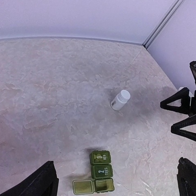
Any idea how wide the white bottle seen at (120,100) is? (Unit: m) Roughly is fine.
The white bottle seen at (120,100) is approximately 0.03 m in width.
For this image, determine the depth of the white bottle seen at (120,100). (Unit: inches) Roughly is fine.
The white bottle seen at (120,100) appears at a camera distance of 15 in.
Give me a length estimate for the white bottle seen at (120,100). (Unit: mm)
Measured along its longest side, the white bottle seen at (120,100) is about 66 mm.
